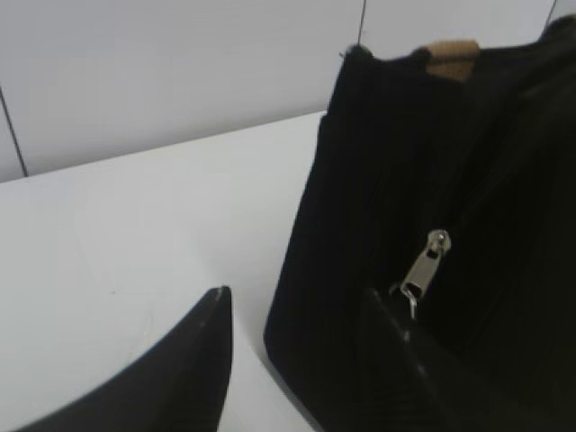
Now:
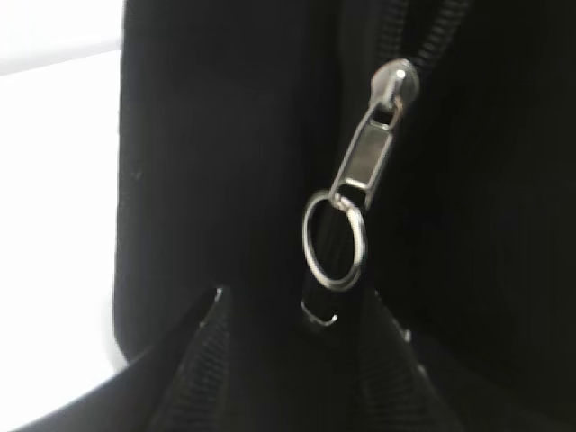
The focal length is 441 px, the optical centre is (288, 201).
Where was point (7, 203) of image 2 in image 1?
[209, 240]
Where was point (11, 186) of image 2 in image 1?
[212, 228]
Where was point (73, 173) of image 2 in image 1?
[248, 223]
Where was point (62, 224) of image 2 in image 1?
[240, 260]
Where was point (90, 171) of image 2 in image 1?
[259, 223]
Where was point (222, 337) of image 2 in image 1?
on the gripper
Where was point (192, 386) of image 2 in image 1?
on the gripper
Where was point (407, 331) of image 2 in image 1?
on the gripper
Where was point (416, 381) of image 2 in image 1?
on the gripper
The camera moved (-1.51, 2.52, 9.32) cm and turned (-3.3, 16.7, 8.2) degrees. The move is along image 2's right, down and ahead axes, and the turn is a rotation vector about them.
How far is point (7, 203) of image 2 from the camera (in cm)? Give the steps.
In image 1: (209, 240)
Lens distortion: small
Corrected for the turn = (209, 240) rotated by (3.3, -16.7, -8.2) degrees = (71, 239)
Shift in x = 71 - 7 = 64 px
Pixels from centre = 71 - 288 = -217 px
Depth = (focal length * move right - pixels from centre * move ahead) / shift = (441 * (-1.51) - (-217) * 9.32) / 64 = (-665.91 - (-2022.44)) / 64 = 1356.53 / 64 = 21.2 cm
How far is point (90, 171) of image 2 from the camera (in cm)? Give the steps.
In image 1: (259, 223)
Lens distortion: small
Corrected for the turn = (259, 223) rotated by (3.3, -16.7, -8.2) degrees = (126, 212)
Shift in y = 212 - 171 = 41 px
Pixels from centre = 212 - 201 = 11 px
Depth = (focal length * move down - pixels from centre * move ahead) / shift = (441 * 2.52 - 11 * 9.32) / 41 = (1111.32 - 102.52) / 41 = 1008.8 / 41 = 24.6 cm
